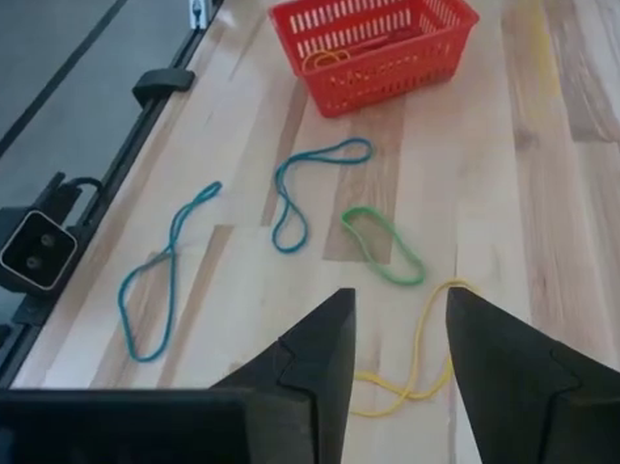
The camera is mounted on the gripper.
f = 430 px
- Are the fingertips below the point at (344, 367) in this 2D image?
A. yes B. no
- B
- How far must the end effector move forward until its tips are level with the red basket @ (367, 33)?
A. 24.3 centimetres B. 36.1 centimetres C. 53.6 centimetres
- B
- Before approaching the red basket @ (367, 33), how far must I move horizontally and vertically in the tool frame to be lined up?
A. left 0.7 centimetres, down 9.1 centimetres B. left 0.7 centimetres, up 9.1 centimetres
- B
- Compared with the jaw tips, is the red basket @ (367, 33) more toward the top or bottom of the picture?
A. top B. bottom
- A
